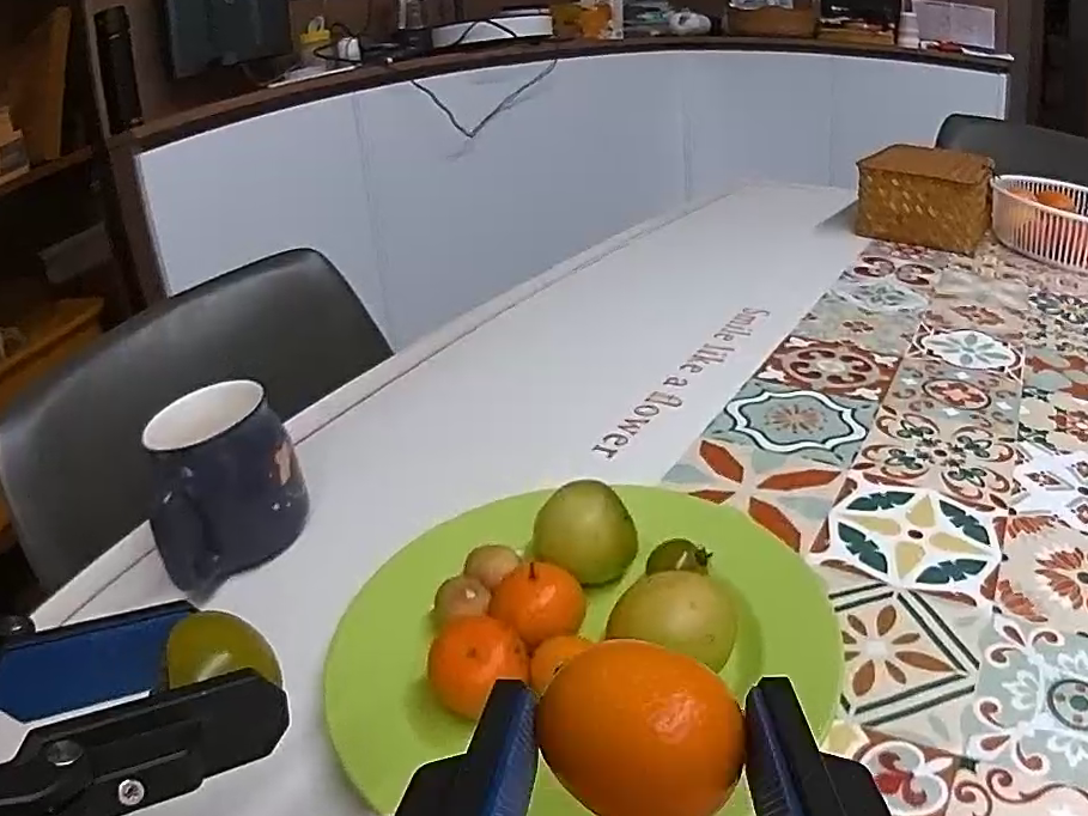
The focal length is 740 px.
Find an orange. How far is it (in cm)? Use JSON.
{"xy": [639, 726], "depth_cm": 10.9}
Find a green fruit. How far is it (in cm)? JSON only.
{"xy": [585, 533], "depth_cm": 32.7}
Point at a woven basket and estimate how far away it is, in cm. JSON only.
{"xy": [925, 198], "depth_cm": 79.1}
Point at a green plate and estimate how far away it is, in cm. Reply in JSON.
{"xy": [387, 722], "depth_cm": 27.8}
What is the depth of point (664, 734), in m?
0.108
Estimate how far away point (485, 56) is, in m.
1.192
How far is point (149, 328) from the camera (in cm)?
47.8
